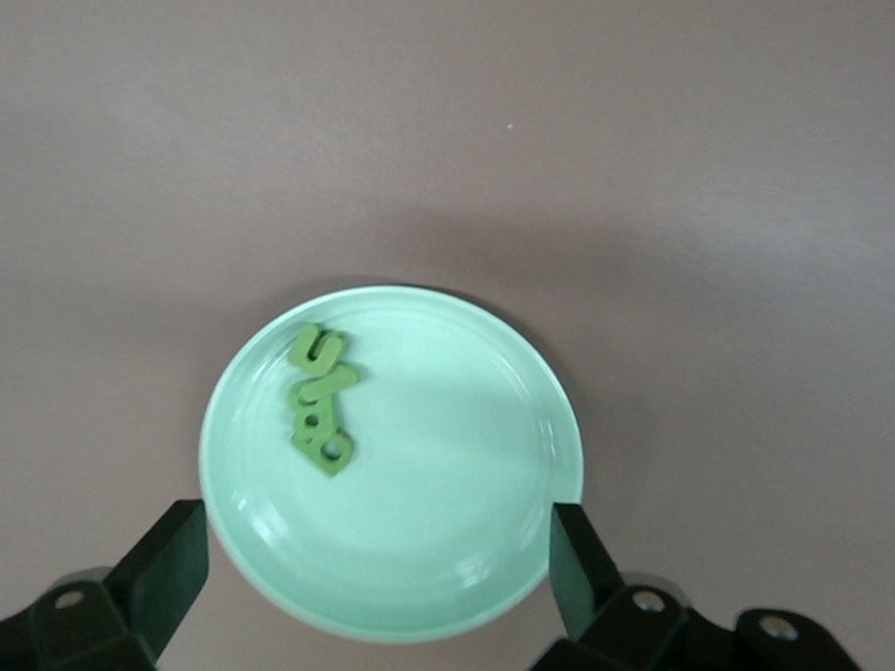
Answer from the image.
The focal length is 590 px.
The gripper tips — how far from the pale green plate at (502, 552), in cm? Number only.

19.0

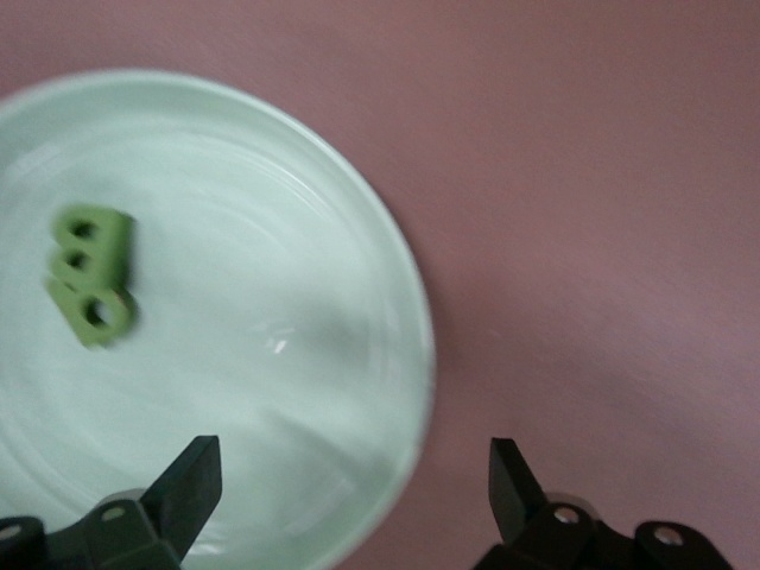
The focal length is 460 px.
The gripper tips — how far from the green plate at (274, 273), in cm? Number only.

7.8

